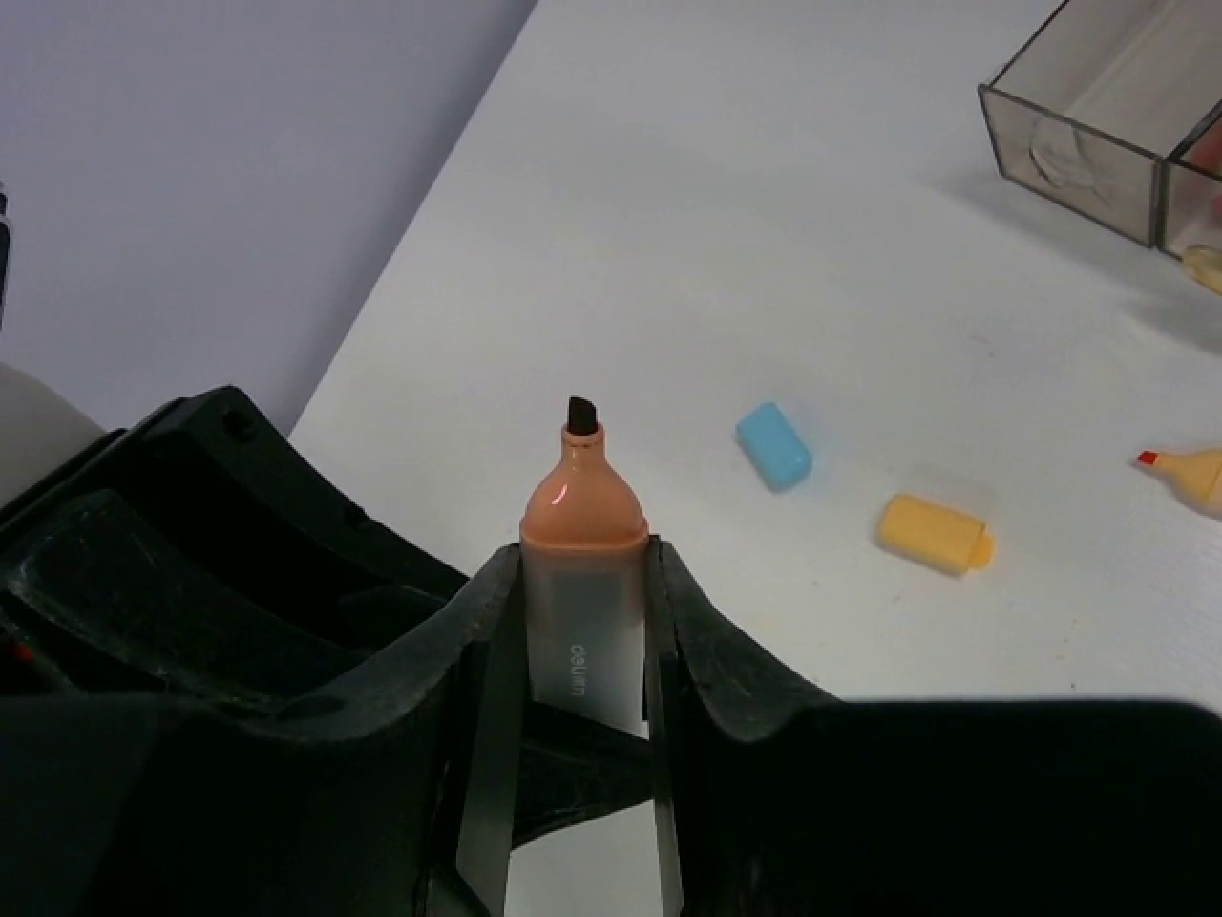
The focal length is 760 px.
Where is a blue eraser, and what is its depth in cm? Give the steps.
Position in the image: (774, 447)
Opposite edges: (749, 413), (799, 483)
Apparent size = √((799 - 749)² + (483 - 413)²) = 86 px
Real size ≈ 4.3 cm
Distance = focal length · real size / apparent size = 760 · 4.3 / 86 = 38.0 cm
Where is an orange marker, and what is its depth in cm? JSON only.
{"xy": [1194, 476], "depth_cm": 27.8}
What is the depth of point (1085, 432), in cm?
31.0
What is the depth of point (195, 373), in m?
0.581
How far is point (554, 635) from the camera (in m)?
0.144
